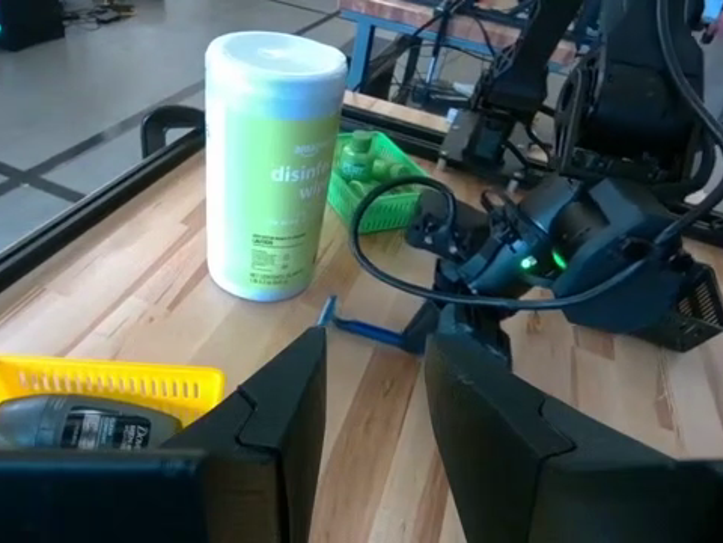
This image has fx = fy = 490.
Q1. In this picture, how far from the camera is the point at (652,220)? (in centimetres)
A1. About 26.0cm

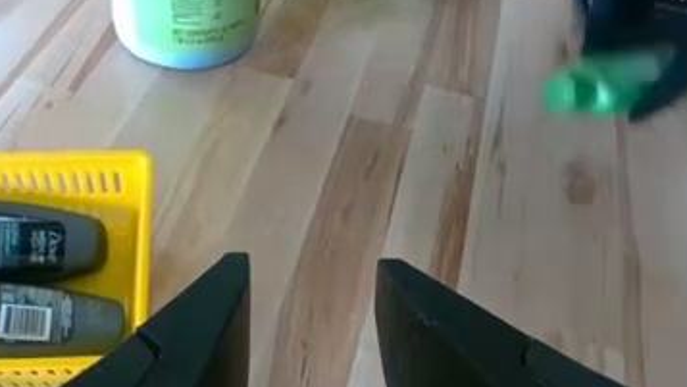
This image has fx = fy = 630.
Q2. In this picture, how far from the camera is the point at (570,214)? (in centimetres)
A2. About 40.2cm

